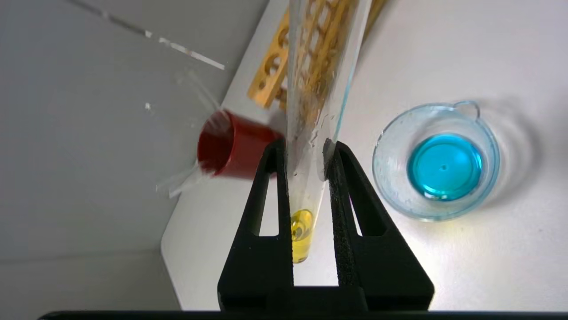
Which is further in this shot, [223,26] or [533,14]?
[223,26]

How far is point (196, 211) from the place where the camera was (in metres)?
0.527

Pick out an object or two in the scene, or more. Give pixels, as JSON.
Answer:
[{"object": "clear glass dish", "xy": [436, 160]}, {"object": "yellow liquid", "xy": [300, 235]}]

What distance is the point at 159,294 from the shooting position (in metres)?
0.709

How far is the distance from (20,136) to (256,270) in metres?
0.465

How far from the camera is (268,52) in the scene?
29.5 cm

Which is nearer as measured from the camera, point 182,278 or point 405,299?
point 405,299

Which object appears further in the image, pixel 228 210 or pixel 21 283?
pixel 21 283

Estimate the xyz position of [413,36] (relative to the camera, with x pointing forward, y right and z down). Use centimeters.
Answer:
(28.2, 13.2, -12.0)

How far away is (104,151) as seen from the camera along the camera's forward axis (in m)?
0.454

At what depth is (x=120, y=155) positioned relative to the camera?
471 millimetres

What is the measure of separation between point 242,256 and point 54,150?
0.465 meters

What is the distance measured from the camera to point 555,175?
19.4cm

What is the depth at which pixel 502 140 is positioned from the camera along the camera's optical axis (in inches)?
8.61

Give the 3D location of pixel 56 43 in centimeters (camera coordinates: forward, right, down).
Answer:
(35.3, -28.0, -14.2)

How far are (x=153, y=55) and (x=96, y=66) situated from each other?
0.250 feet

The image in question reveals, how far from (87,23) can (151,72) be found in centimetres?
9.6

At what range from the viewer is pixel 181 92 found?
1.549 feet
